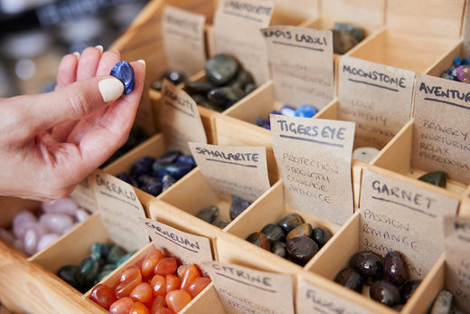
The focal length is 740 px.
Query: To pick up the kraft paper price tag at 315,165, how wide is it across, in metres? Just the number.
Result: 0.047
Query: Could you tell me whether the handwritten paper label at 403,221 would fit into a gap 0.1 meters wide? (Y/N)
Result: Y
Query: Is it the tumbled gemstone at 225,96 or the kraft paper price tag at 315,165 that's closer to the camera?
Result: kraft paper price tag
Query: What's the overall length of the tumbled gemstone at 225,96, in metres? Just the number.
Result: 0.028
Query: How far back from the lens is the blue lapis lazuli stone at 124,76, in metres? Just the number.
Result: 0.468
